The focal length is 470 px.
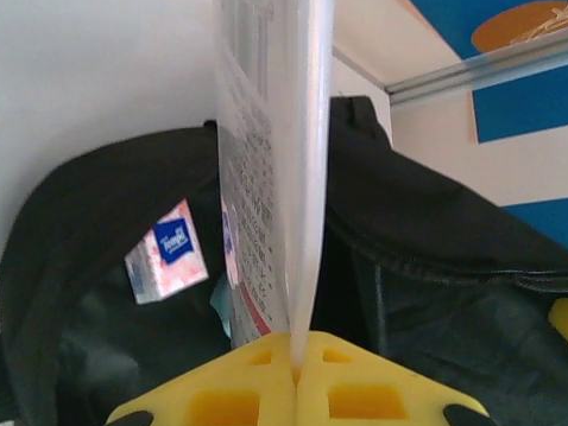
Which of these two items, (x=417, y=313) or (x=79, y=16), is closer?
(x=417, y=313)

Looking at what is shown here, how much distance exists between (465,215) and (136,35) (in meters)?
0.32

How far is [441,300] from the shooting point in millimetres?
260

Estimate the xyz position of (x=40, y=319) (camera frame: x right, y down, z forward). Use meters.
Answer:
(-0.106, 0.047, 0.207)

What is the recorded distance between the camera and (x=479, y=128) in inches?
30.51

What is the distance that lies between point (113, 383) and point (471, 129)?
0.69 metres

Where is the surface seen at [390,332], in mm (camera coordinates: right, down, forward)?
(61, 68, 271)

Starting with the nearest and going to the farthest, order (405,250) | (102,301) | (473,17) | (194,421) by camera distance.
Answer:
(194,421)
(405,250)
(102,301)
(473,17)

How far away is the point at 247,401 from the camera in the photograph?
0.242 ft

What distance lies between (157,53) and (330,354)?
0.40 m

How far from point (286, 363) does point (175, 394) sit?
0.74 inches

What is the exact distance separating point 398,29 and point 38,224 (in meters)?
0.58

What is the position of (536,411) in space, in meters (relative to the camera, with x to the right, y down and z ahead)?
(0.136, 0.107, 0.254)

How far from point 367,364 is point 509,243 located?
18.5 centimetres

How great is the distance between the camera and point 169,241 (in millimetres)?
328

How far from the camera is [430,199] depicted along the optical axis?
261 millimetres

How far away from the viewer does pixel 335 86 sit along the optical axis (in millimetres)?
675

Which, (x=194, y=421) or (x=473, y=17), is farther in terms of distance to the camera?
(x=473, y=17)

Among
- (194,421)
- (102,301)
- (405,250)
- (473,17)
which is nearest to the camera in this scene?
(194,421)

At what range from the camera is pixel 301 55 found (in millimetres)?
72

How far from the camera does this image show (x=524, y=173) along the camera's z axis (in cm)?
72.3

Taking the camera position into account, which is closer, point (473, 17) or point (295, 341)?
point (295, 341)

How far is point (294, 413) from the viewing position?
65mm
